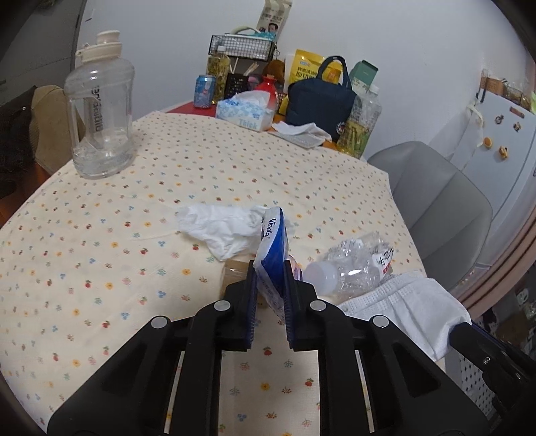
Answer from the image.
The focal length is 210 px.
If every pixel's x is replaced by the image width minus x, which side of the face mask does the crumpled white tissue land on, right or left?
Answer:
Right
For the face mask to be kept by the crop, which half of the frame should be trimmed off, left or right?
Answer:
Left
